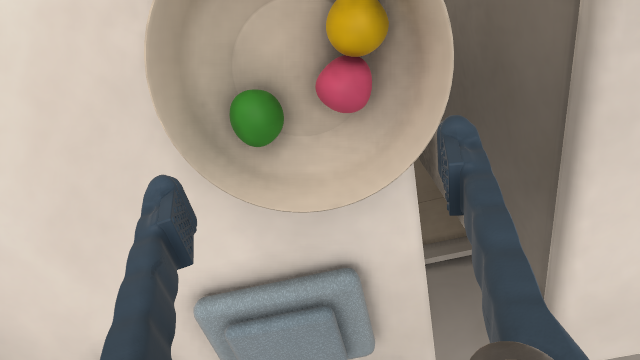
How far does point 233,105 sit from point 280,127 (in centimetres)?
4.5

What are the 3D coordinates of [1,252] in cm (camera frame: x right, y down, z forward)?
(-37.8, 8.6, 41.8)

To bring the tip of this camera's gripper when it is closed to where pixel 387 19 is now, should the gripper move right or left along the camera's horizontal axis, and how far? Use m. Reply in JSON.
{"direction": "right", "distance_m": 0.058}

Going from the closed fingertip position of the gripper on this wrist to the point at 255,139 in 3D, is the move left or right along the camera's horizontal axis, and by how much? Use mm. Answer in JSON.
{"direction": "left", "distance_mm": 52}

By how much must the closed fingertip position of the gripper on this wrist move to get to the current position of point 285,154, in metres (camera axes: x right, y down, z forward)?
(-0.030, -0.022, 0.180)

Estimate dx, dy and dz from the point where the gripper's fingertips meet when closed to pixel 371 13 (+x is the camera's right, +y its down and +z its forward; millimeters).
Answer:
(43, -120, 84)

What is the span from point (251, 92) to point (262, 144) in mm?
46

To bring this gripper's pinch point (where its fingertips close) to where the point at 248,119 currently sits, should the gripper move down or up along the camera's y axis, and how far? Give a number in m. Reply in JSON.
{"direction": "up", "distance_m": 0.047}

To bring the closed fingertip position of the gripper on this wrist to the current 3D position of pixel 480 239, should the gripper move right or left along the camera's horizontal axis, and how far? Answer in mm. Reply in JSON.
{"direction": "right", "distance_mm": 51}

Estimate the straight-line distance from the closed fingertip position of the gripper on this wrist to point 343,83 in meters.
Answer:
0.134

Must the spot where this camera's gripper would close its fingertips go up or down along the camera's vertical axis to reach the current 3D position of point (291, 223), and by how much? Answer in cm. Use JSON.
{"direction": "down", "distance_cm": 5.5}

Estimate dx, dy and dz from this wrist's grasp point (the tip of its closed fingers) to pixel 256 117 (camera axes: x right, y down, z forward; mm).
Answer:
(-48, -49, 118)

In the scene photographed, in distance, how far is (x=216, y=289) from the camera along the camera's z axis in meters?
0.464

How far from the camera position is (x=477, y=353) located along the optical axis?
69mm

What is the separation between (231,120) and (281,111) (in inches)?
1.76

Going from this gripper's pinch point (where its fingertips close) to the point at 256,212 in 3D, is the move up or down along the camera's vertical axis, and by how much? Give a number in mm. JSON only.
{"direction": "down", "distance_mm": 41}

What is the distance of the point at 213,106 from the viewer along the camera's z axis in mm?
326

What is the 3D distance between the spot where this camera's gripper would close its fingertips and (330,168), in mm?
182

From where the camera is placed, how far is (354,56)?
0.287 metres

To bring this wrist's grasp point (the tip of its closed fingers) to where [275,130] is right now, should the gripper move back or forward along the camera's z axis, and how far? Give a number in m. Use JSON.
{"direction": "forward", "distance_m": 0.135}
